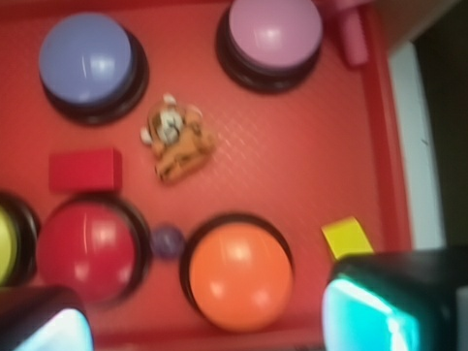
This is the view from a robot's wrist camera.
Any idea how wide the orange button at (239, 266) is?
A) 1.3 inches
B) 0.7 inches
C) 2.8 inches
Answer: C
From where this photo was taken, how far away is the red tray at (306, 159)?
A) 5.7 inches
B) 10.0 inches
Answer: B
